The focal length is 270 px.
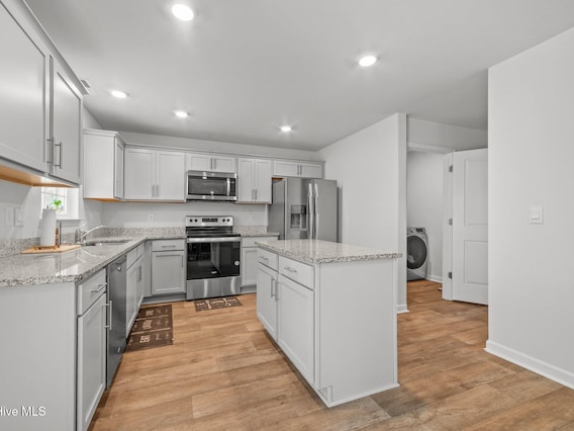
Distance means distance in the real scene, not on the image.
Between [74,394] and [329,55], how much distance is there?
2661 mm

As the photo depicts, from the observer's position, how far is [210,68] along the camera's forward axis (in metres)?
2.36

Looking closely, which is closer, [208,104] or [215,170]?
[208,104]

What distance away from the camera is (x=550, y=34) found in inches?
79.3

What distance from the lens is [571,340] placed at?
1.93 m

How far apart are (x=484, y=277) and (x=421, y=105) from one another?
7.80 feet

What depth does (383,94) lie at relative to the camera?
291 centimetres

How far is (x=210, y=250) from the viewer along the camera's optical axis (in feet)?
12.7

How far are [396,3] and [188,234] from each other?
140 inches

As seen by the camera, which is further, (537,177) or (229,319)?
(229,319)

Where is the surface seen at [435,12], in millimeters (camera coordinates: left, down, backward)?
(-930, -1279, -1762)

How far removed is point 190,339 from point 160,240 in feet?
5.18

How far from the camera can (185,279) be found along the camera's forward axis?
374 centimetres

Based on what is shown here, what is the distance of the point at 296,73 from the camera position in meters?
2.47

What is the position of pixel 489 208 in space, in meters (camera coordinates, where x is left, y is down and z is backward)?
(-1.77, -0.06, -2.47)

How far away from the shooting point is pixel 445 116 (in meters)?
3.61

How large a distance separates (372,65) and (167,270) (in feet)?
11.1

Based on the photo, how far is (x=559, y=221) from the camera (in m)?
1.99

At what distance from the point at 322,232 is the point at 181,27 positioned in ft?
10.4

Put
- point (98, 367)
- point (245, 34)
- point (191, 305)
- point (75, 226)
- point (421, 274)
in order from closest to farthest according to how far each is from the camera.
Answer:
point (98, 367) → point (245, 34) → point (75, 226) → point (191, 305) → point (421, 274)

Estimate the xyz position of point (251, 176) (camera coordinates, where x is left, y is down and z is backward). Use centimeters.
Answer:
(60, -63, -444)

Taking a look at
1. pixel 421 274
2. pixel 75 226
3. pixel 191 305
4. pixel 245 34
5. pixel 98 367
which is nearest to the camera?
pixel 98 367

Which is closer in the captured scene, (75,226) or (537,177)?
(537,177)
